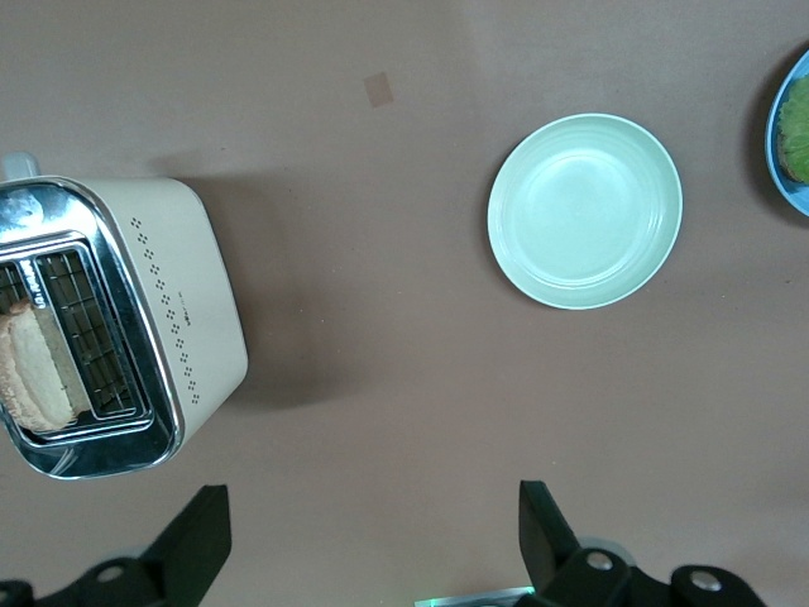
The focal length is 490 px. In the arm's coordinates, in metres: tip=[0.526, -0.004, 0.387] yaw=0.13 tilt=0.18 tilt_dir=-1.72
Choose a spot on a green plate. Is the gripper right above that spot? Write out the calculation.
Green plate: at (585, 202)
Where the gripper would land: (416, 271)
Gap right in the picture: about 0.180 m
Gap up in the picture: about 0.071 m
Picture right, in the arm's axes = (cos(yaw), sin(yaw)) = (cos(0.13), sin(0.13)) = (0.992, 0.130)
Picture up, in the arm's axes = (-sin(yaw), cos(yaw)) = (-0.130, 0.992)
Move = gap right * picture right + gap up * picture up = 0.180 * (0.992, 0.130) + 0.071 * (-0.130, 0.992) = (0.169, 0.094) m
Goal = tip + move = (0.526, -0.004) + (0.169, 0.094) = (0.695, 0.090) m
Length of the move = sqrt(0.169^2 + 0.094^2) = 0.193 m
Lined up (within 0.02 m)? 0.193 >= 0.02, so no
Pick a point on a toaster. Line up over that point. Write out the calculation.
Toaster: at (114, 259)
Where the gripper would land: (416, 271)
Gap right in the picture: about -0.224 m
Gap up in the picture: about 0.046 m
Picture right, in the arm's axes = (cos(yaw), sin(yaw)) = (cos(0.13), sin(0.13)) = (0.992, 0.130)
Picture up, in the arm's axes = (-sin(yaw), cos(yaw)) = (-0.130, 0.992)
Move = gap right * picture right + gap up * picture up = -0.224 * (0.992, 0.130) + 0.046 * (-0.130, 0.992) = (-0.228, 0.017) m
Goal = tip + move = (0.526, -0.004) + (-0.228, 0.017) = (0.298, 0.013) m
Length of the move = sqrt((-0.228)^2 + 0.017^2) = 0.229 m
Lined up already (within 0.02 m)? 0.229 >= 0.02, so no
